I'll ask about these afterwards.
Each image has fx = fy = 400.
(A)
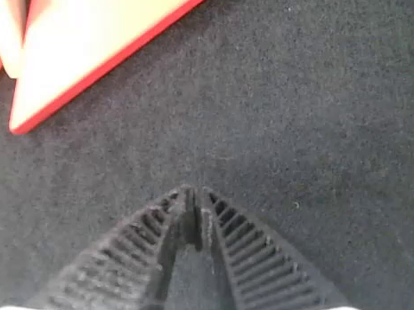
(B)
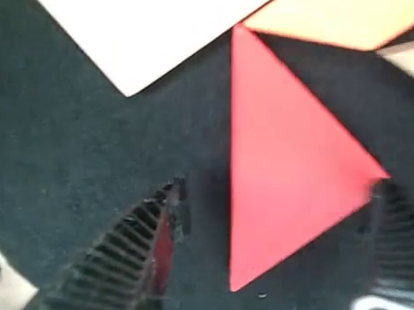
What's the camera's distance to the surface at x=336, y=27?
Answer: 10.6 cm
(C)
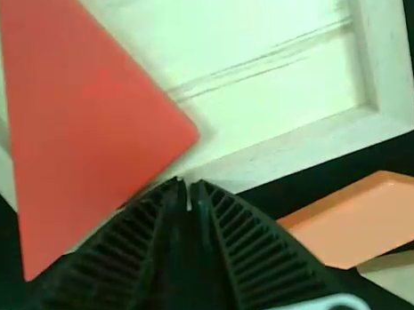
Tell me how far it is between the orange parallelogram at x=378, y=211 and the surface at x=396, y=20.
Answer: 5.7 cm
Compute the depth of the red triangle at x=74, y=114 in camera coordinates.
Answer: 11.2 cm
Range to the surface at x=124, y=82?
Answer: 10.8 cm
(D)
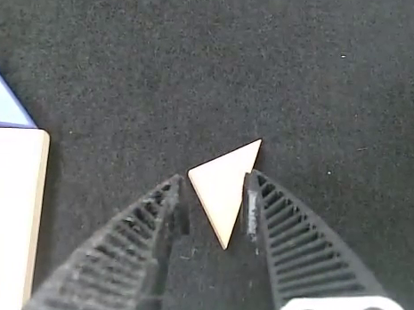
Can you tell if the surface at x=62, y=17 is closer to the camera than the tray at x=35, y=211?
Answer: no
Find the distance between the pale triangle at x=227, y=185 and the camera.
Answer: 16.4 cm
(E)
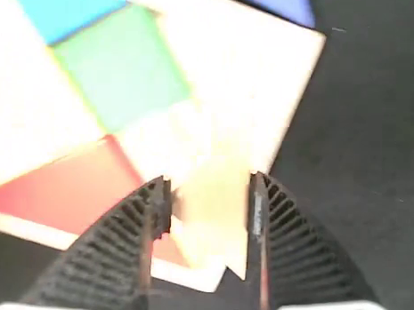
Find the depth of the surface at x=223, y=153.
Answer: 12.2 cm
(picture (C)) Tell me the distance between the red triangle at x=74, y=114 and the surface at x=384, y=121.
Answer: 8.8 cm
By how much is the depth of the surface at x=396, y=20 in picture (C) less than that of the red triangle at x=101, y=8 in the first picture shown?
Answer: 3.5 cm
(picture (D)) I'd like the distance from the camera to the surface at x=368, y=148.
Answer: 18.3 cm
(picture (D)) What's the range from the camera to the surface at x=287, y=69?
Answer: 19.0 cm
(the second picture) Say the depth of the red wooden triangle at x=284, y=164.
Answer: 12.6 cm
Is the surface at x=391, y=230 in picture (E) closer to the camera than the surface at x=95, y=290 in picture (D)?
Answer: no
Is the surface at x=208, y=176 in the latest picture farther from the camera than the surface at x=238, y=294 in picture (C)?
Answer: yes
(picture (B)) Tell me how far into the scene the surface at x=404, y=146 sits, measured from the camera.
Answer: 12.5 cm
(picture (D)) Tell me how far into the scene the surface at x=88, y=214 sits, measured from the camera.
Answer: 16.5 cm
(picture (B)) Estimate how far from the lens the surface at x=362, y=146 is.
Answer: 12.5 cm
